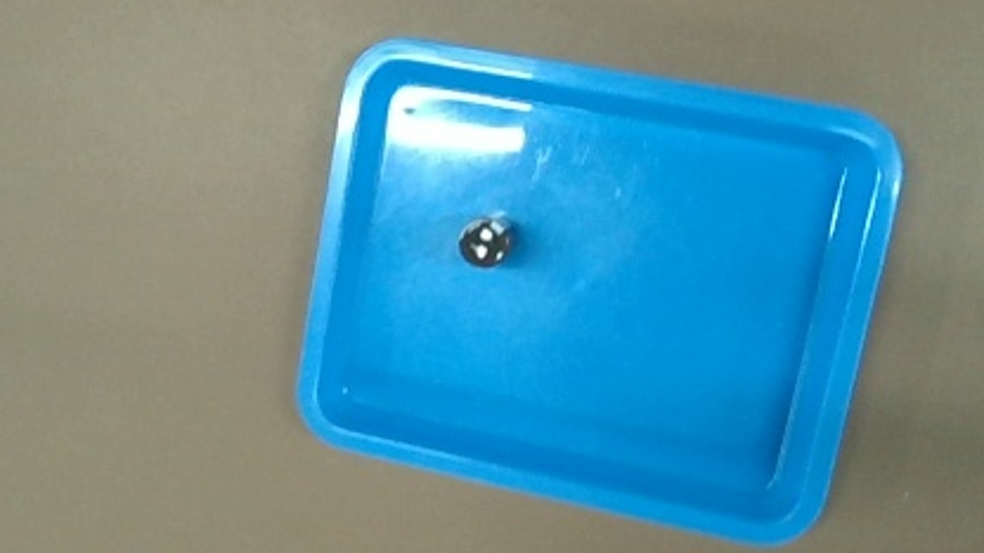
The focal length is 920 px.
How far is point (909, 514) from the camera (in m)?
0.568
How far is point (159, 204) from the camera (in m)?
0.633
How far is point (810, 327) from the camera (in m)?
0.566
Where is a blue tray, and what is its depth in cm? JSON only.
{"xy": [654, 358], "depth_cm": 58.5}
